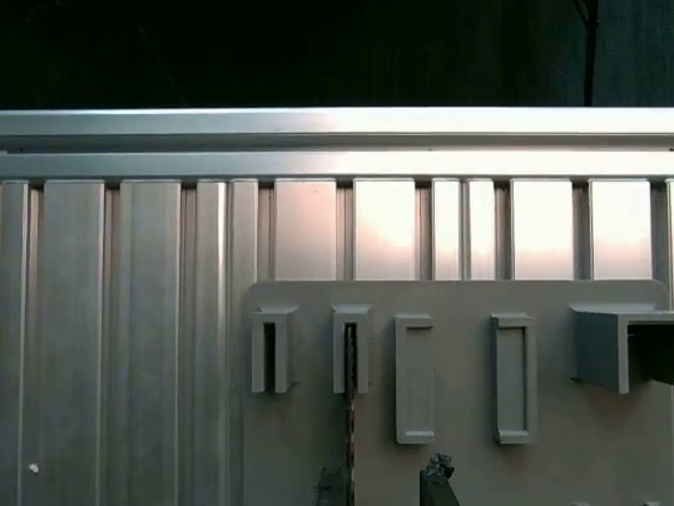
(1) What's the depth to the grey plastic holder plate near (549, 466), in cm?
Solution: 23.3 cm
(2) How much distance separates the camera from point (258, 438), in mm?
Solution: 239 mm
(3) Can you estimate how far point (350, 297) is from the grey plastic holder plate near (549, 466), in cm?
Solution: 12.7 cm
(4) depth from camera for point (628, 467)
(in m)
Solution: 0.232 m
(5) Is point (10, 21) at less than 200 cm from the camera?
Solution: yes
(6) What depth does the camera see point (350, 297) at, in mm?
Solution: 242 mm
